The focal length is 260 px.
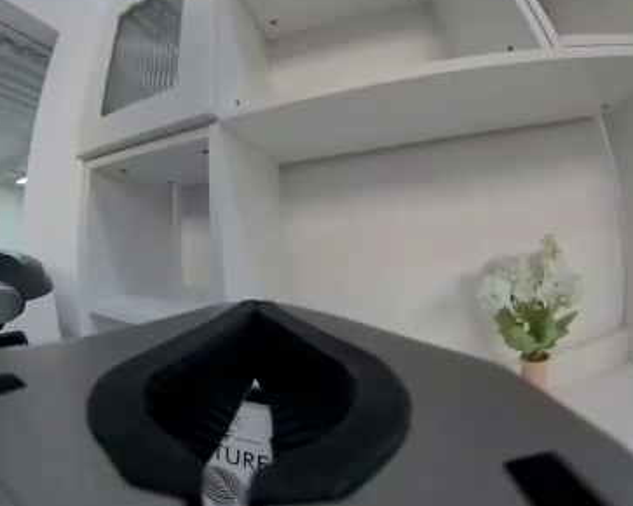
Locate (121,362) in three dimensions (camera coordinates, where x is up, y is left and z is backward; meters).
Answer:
(-0.032, 0.049, -0.059)

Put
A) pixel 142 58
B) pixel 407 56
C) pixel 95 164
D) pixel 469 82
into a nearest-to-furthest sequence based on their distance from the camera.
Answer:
pixel 469 82 → pixel 142 58 → pixel 95 164 → pixel 407 56

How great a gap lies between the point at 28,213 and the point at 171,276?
1.014 metres

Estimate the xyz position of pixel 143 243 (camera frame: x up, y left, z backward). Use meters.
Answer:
(0.004, 0.346, -0.469)

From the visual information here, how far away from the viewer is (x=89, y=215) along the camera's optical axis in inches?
13.39

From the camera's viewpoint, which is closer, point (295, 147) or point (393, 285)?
point (295, 147)

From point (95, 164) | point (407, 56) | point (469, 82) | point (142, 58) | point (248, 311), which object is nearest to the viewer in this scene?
point (248, 311)

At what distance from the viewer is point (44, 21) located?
606 mm

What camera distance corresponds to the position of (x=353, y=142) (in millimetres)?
421

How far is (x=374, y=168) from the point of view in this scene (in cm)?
48.4

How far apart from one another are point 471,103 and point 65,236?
118.8cm

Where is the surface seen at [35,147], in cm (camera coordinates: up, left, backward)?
(41.7, 133.9, -75.7)

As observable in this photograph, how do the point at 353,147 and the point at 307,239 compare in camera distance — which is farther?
the point at 307,239

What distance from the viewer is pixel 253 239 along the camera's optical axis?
0.368 metres

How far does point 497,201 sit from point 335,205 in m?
0.301

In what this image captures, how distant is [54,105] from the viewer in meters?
0.710

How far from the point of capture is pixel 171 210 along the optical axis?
547mm

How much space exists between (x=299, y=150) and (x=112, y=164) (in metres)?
0.322

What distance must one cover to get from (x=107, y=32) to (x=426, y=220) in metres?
0.730

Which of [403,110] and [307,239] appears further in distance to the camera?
[307,239]

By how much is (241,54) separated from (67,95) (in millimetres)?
1073

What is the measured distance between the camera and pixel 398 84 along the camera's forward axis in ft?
0.790

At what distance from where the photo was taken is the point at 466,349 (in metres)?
0.482
